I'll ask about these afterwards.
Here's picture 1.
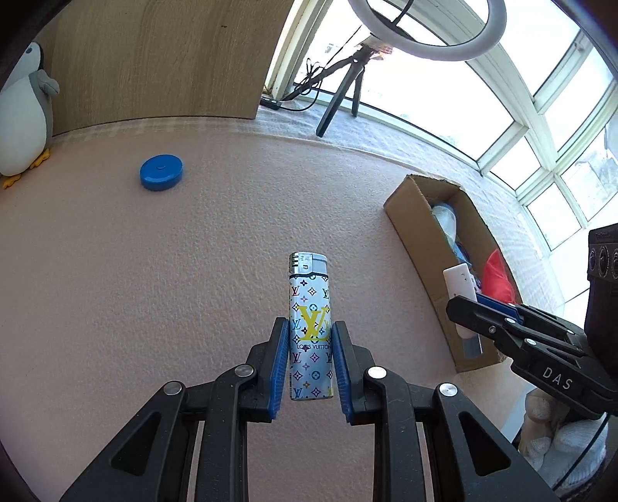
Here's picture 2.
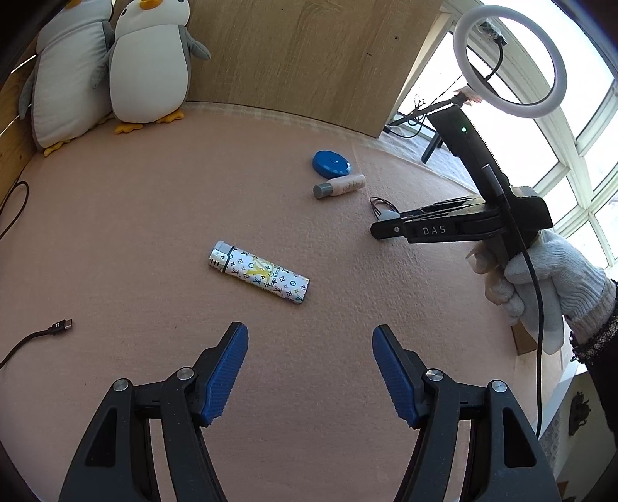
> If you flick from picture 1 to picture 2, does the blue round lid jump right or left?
right
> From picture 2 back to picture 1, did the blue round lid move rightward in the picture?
no
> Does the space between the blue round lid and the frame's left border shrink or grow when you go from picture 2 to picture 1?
shrink
